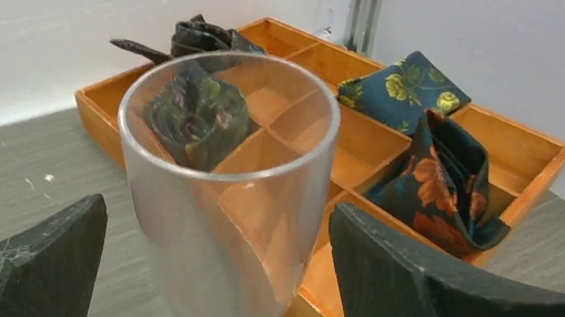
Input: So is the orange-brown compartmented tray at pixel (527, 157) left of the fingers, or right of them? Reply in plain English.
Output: Right for the orange-brown compartmented tray.
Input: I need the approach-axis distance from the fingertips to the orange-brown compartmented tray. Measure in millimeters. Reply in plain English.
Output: 151 mm forward.
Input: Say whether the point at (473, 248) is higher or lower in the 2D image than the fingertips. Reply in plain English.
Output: In the 2D image, the point at (473, 248) appears lower than the fingertips.
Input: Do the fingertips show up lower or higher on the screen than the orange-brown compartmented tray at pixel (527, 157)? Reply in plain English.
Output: The fingertips are lower in the photo.
